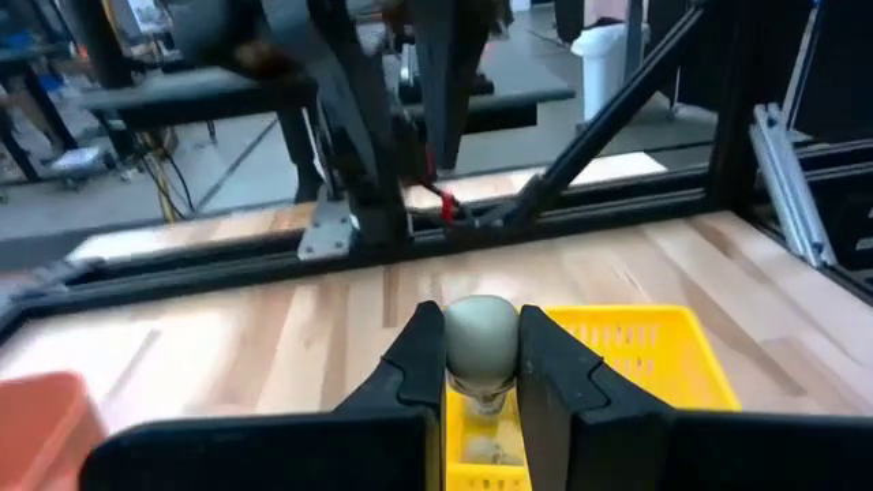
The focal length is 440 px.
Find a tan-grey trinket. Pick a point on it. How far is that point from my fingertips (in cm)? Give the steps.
Where the fingertips would meet: at (481, 326), depth ≈ 11.0 cm
Tan-grey trinket: at (480, 336), depth ≈ 9.0 cm
Ahead = object depth - fingertip depth = 9.0 - 11.0 = -2.0 cm
Right of the fingertips ≈ -0.2 cm
Down from the fingertips ≈ -0.1 cm
Distance = √(ahead² + right² + down²) = √((-2.0)² + (-0.2)² + (-0.1)²) = 2.0 cm
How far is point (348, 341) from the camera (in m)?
0.357
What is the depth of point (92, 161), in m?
3.435
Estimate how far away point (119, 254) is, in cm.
51.3
